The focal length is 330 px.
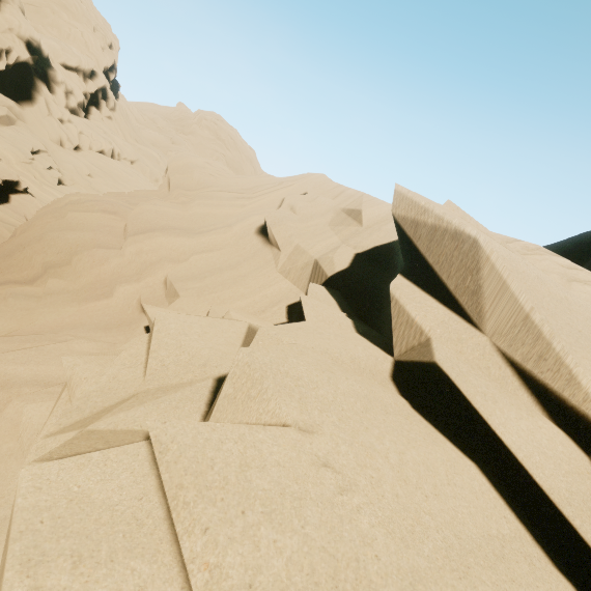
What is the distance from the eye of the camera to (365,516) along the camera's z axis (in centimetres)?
85

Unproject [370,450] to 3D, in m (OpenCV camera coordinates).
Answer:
(0.26, 0.53, 1.11)

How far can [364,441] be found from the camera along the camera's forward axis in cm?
114

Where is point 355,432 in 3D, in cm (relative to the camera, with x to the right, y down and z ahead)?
(21, 49, 116)

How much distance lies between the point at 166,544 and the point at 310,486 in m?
0.37

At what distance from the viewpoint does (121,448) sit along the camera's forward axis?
39.2 inches

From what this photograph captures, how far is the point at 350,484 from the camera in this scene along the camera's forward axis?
0.93 m

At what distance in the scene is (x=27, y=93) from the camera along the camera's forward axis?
2351 centimetres

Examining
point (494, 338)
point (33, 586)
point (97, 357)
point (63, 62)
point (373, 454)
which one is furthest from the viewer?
point (63, 62)

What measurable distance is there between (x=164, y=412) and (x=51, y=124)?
105 ft

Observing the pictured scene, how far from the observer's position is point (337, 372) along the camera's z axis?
4.94 ft

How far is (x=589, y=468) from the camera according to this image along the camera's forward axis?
4.02ft

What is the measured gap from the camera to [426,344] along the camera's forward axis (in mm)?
1669

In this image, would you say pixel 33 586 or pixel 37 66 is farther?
pixel 37 66

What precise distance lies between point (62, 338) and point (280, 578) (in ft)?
16.8

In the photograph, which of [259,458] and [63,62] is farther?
[63,62]

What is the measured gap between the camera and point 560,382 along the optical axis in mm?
1352

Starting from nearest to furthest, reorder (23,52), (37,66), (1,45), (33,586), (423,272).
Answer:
(33,586) → (423,272) → (1,45) → (23,52) → (37,66)

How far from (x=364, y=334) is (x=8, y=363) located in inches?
166

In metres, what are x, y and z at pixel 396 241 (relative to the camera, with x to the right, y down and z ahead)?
(1.10, -0.59, 3.60)

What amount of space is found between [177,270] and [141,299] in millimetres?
738

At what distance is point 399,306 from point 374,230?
7.65ft
